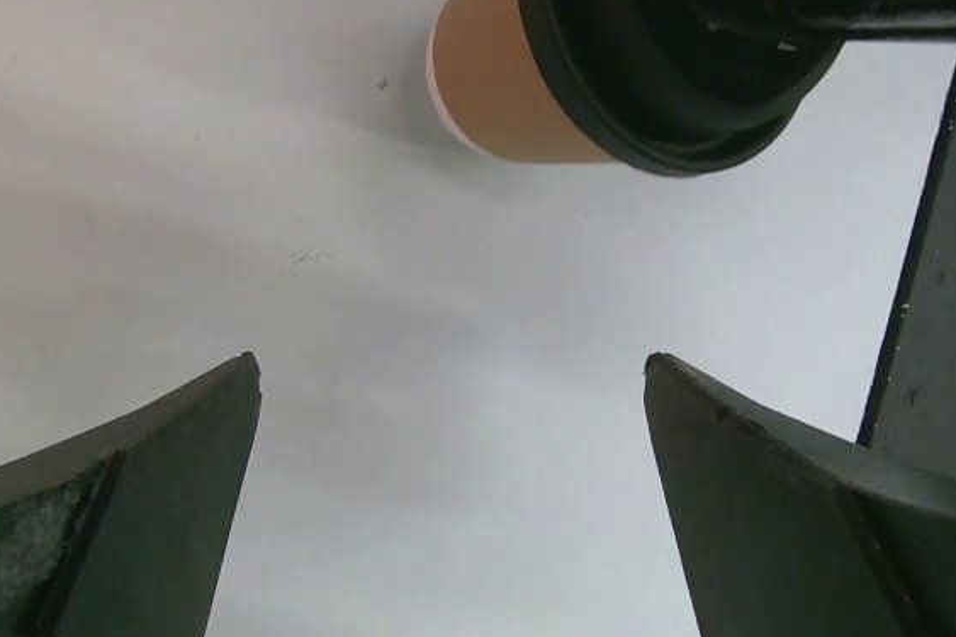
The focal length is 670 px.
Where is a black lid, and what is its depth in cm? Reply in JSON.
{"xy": [680, 87], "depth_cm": 13.9}
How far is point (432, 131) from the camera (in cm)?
24.9
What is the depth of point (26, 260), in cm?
21.6
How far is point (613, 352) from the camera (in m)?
0.266
